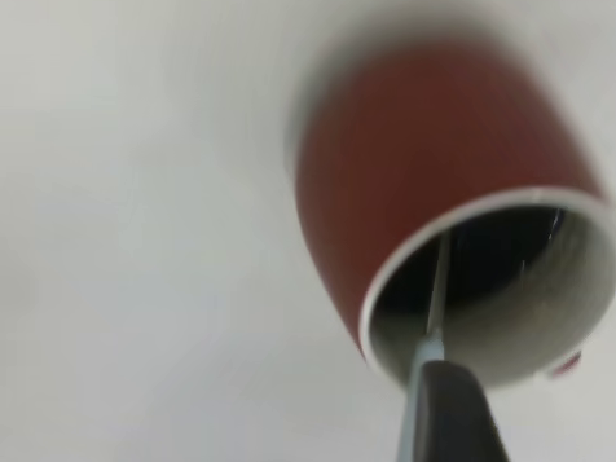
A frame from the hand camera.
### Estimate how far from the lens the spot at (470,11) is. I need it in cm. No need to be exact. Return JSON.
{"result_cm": 28}

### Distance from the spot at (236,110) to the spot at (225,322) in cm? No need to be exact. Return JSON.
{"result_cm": 11}

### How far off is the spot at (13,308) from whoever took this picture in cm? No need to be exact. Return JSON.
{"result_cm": 32}

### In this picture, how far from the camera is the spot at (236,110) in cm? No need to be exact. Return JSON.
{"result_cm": 28}

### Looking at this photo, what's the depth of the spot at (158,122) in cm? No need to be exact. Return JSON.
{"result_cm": 28}

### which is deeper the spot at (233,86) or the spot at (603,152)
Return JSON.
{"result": "spot at (603,152)"}

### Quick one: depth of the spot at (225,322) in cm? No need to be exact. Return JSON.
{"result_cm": 35}

